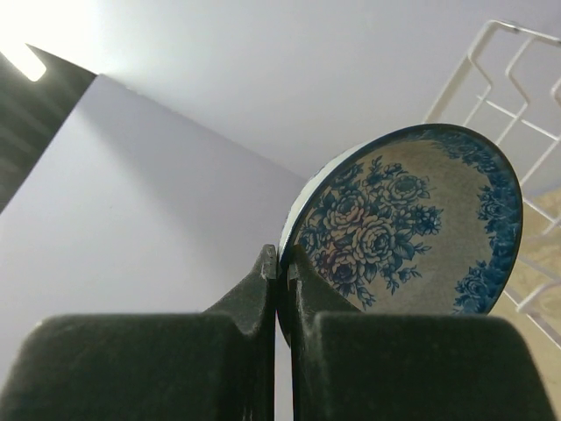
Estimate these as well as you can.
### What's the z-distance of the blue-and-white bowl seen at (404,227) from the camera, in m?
0.170 m

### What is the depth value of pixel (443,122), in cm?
44.5 cm

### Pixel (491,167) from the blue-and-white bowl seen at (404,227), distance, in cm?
4.7 cm

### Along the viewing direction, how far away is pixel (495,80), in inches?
13.9 in

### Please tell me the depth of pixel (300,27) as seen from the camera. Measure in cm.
41.5 cm

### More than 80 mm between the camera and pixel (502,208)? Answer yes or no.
yes

